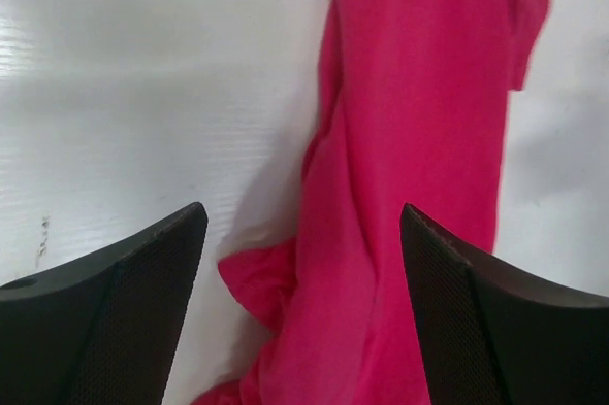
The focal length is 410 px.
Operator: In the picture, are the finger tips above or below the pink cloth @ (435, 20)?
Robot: below
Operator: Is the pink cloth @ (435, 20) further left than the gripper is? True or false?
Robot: false
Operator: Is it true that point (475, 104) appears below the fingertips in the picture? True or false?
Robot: false
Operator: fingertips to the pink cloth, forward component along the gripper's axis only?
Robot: 14.4 cm
